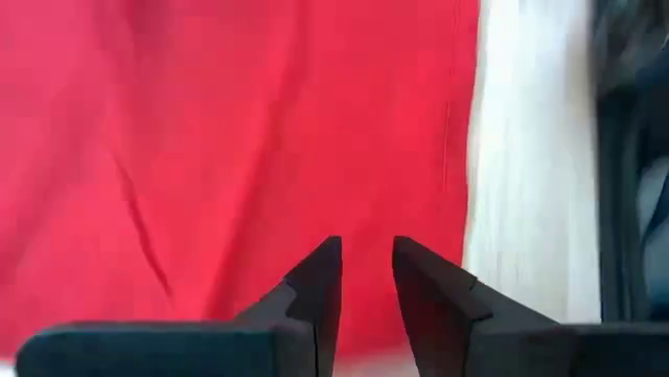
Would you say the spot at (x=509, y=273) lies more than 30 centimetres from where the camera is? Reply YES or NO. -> NO.
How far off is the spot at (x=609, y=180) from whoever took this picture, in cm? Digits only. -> 18.0
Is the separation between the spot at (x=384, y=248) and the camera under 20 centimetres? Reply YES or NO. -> YES.
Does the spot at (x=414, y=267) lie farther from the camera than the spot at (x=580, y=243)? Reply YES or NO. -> NO.
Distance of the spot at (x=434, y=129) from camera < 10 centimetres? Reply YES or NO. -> NO.
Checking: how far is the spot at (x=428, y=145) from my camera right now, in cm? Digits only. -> 19.3
